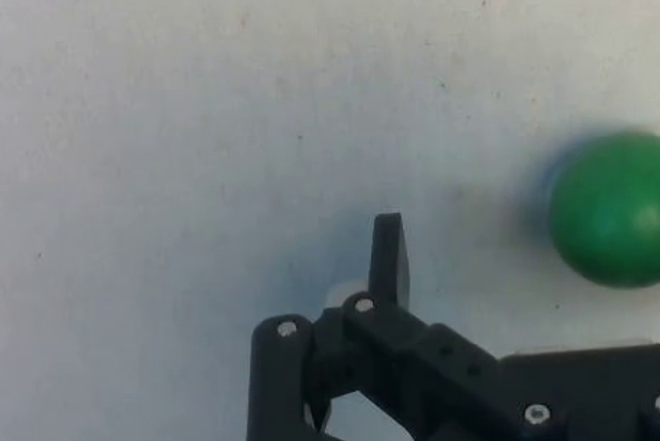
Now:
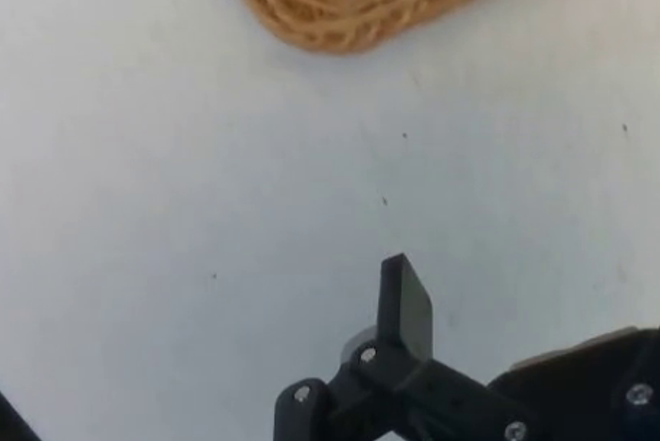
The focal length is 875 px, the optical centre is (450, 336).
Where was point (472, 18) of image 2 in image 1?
out of view
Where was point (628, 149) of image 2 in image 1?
out of view
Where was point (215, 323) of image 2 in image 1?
[61, 115]
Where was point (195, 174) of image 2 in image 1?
out of view
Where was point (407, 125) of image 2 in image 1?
out of view
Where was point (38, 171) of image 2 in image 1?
out of view
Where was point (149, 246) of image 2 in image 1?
out of view
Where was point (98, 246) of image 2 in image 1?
out of view
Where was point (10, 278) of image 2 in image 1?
out of view
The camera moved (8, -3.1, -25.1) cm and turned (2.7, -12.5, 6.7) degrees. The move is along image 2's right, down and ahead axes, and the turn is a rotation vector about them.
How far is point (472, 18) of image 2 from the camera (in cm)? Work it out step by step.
Match in image 1: out of view, so can't triangulate
Depth by eye ~ 39.2 cm
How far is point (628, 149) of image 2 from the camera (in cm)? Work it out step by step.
Match in image 1: out of view, so can't triangulate
Depth by eye ~ 42.6 cm
